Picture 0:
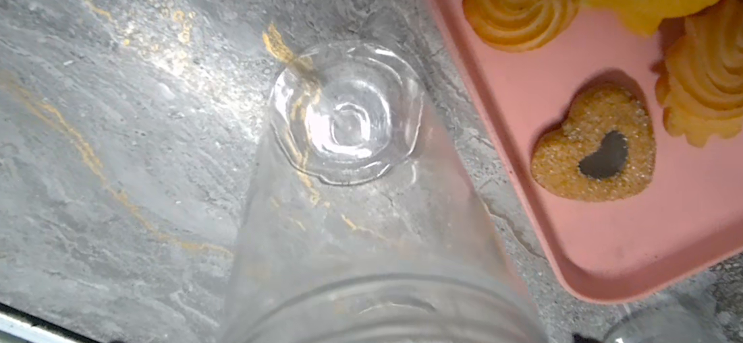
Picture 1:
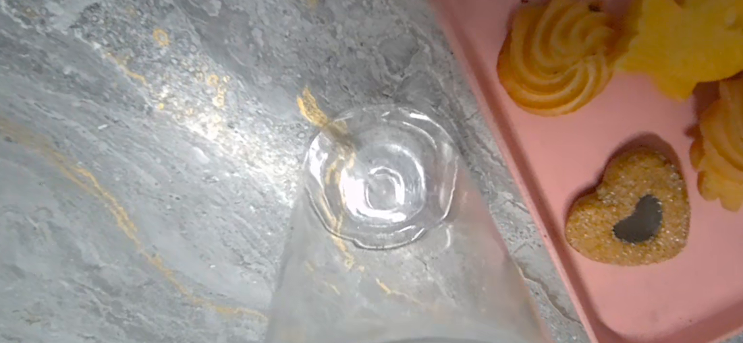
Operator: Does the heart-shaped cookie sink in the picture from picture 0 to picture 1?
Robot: yes
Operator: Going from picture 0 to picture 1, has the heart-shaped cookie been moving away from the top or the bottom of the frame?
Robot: the top
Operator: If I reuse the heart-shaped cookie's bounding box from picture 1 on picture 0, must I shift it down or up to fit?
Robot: up
